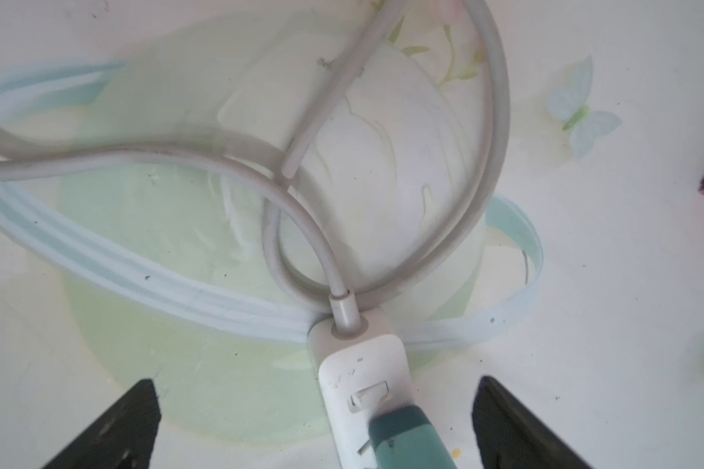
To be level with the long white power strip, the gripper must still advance 0.038 meters.
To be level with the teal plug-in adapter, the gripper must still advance 0.012 meters.
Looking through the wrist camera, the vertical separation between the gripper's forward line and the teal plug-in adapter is 0.053 meters down.
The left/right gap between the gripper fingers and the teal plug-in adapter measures 0.036 meters to the right.
